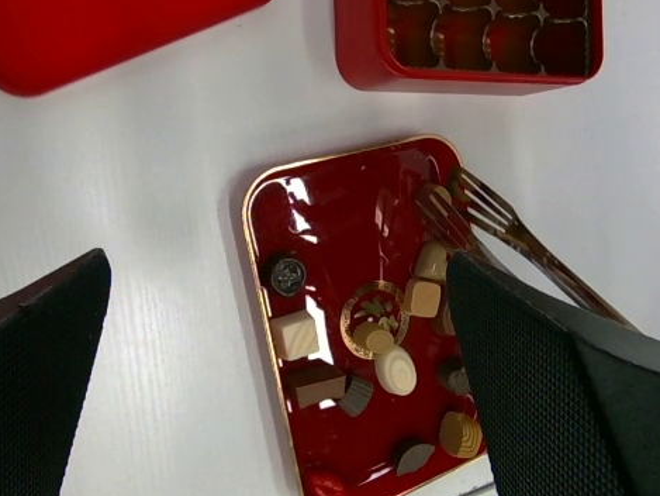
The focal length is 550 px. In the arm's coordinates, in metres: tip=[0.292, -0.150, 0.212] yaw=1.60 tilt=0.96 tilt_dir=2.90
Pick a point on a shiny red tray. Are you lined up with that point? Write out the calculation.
Shiny red tray: at (339, 213)
Spot straight below the gripper: (160, 239)
Gap right in the image ≈ 0.119 m
Gap up in the image ≈ 0.016 m
Image right, in the arm's axes = (cos(yaw), sin(yaw)) = (cos(1.60), sin(1.60)) = (-0.029, 1.000)
Image up, in the arm's axes = (-sin(yaw), cos(yaw)) = (-1.000, -0.029)
Move = gap right × image right + gap up × image up = 0.119 × (-0.029, 1.000) + 0.016 × (-1.000, -0.029) = (-0.019, 0.119) m
Target = tip + move = (0.292, -0.150) + (-0.019, 0.119) = (0.273, -0.031) m
Distance to move = √((-0.019)² + 0.119²) = 0.121 m
Lined up (within 0.02 m)? 0.121 ≥ 0.02, so no
